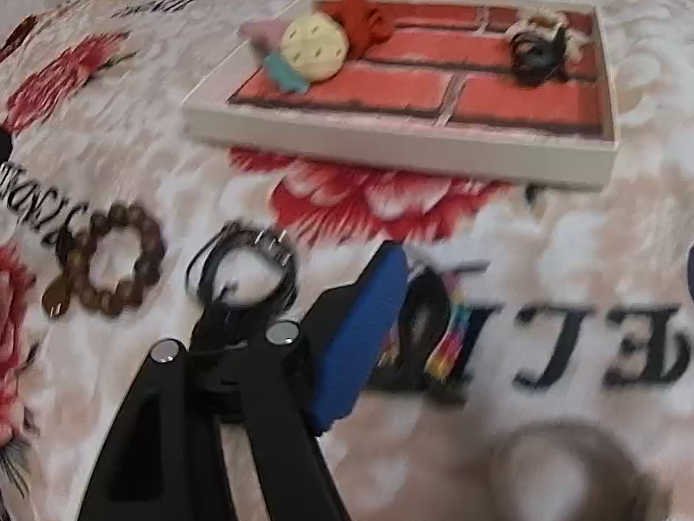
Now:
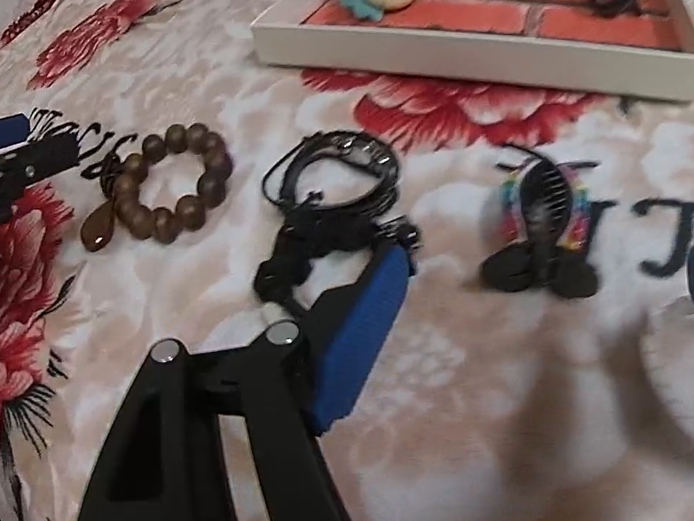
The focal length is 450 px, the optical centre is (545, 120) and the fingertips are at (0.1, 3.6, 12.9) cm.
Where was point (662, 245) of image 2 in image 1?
[541, 357]
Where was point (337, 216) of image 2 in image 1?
[242, 315]
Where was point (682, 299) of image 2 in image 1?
[550, 418]
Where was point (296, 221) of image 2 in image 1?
[208, 317]
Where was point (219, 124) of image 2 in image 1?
[156, 202]
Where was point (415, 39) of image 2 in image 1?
[324, 128]
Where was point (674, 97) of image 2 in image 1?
[586, 182]
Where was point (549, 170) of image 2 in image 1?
[432, 279]
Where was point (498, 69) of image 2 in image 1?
[404, 158]
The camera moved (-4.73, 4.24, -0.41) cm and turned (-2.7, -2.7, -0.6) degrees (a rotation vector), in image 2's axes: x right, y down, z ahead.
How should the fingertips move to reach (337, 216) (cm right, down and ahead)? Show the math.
Match in image 1: (242, 315)
Lens distortion: too large to triangulate
Depth ≈ 18.3 cm
Right of the camera ≈ -9.3 cm
Down from the camera ≈ 4.3 cm
Offset = (right, down, depth) − fingertips = (-9.3, 4.3, 18.3) − (0.1, 3.6, 12.9) = (-9.4, 0.7, 5.4) cm
Between the fingers? no
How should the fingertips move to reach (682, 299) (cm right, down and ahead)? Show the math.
Match in image 1: (550, 418)
Lens distortion: too large to triangulate
Depth ≈ 15.4 cm
Right of the camera ≈ 5.2 cm
Down from the camera ≈ 6.7 cm
Offset = (right, down, depth) − fingertips = (5.2, 6.7, 15.4) − (0.1, 3.6, 12.9) = (5.1, 3.1, 2.5) cm
Between the fingers? no
